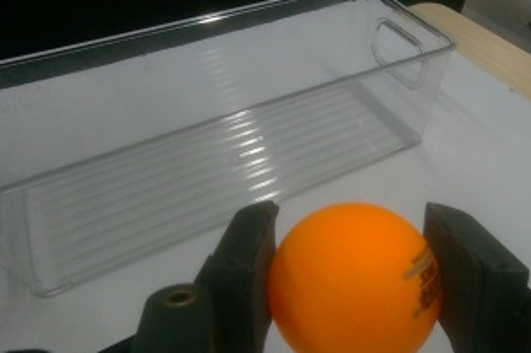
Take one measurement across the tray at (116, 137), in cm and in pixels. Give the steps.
Actual size ≈ 12.3 cm
Edges: (171, 23), (216, 224)
Size in the image = √((216 − 171)² + (224 − 23)²) = 206 px
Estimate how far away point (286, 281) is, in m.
0.080
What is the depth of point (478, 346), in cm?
7.1
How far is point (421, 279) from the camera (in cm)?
7.6
